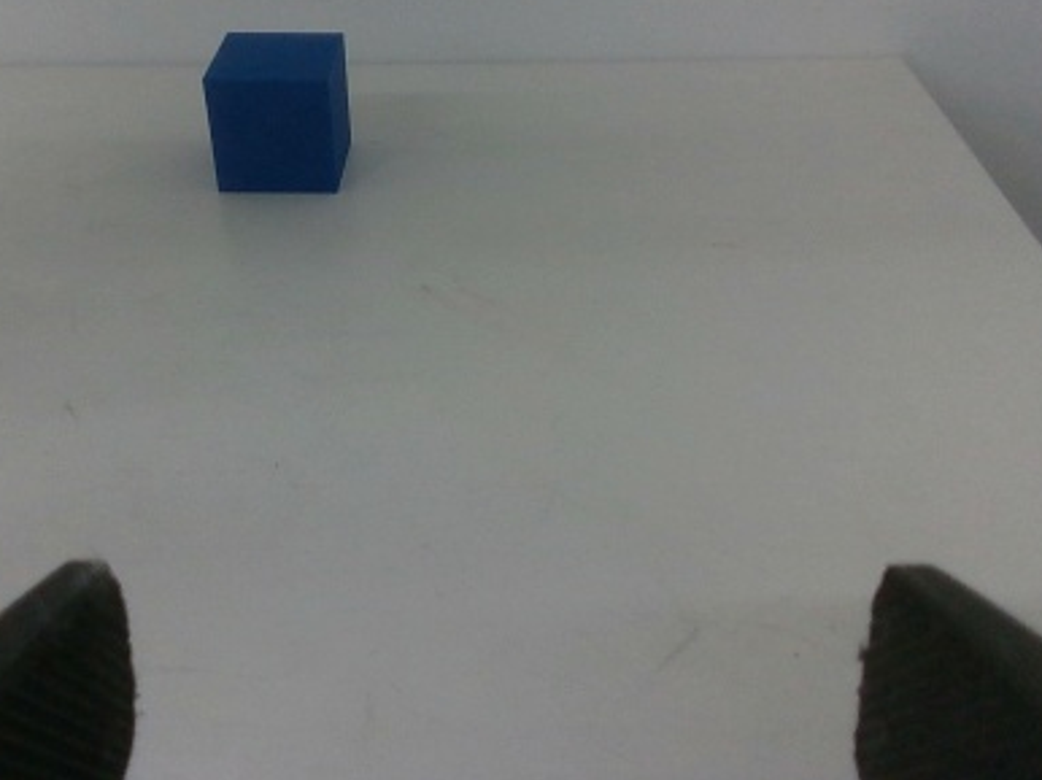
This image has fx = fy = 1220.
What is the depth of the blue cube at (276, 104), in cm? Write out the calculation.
Physical span ≈ 6.7 cm
Edge pixels: (276, 33), (276, 190)
Apparent span = 190 - 33 = 157 px
Distance = focal length · physical span / apparent span = 1220 · 6.7 / 157 = 52.1 cm
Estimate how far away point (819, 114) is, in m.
0.580
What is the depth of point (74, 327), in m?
0.438
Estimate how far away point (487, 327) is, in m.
0.433
